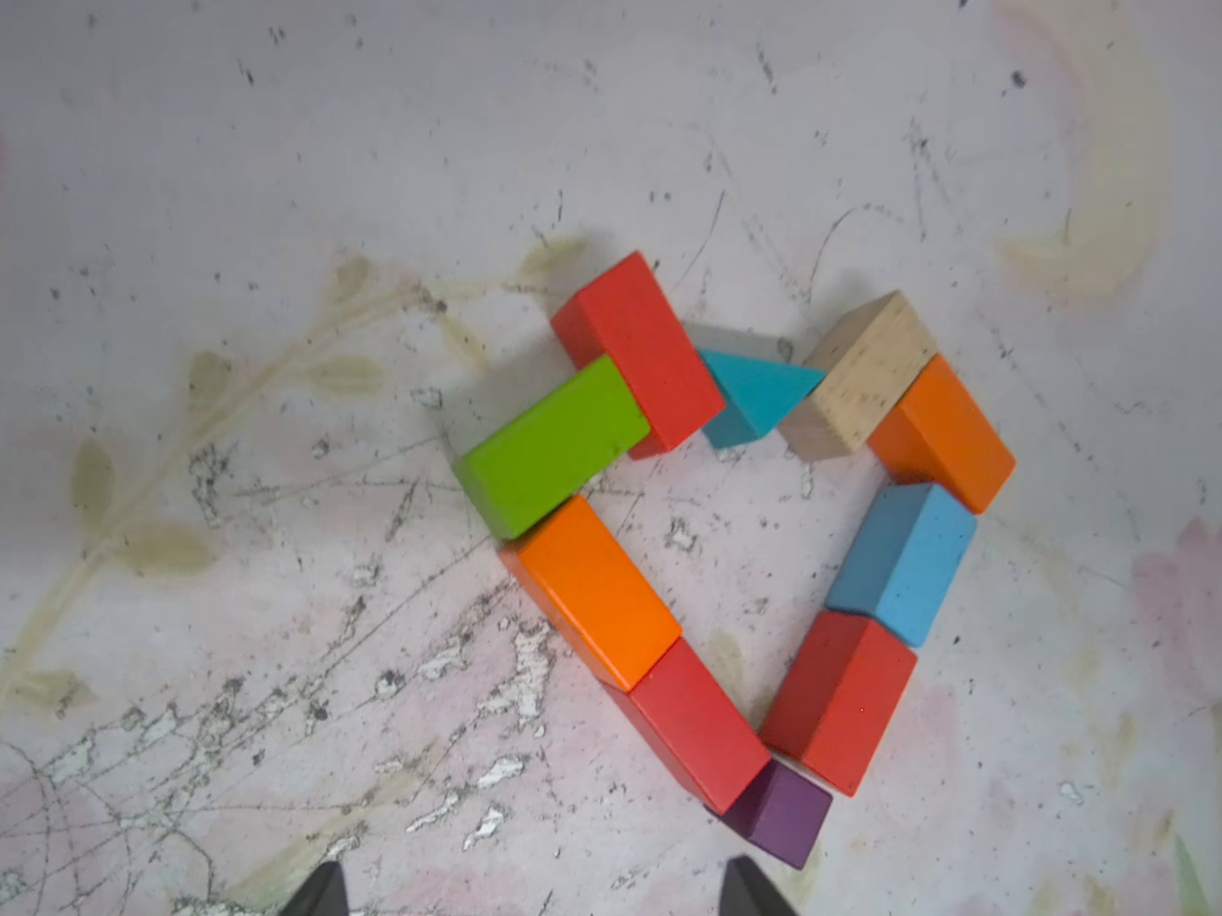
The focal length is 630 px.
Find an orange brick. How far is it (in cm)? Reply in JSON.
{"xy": [569, 563], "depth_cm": 20.8}
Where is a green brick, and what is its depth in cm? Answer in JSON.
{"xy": [581, 427], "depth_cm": 20.9}
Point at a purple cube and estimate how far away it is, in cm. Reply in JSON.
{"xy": [780, 810], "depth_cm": 23.3}
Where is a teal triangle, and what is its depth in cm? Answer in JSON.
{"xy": [762, 388], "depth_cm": 22.9}
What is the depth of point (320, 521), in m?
0.213
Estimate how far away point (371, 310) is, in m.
0.217
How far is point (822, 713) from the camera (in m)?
0.240
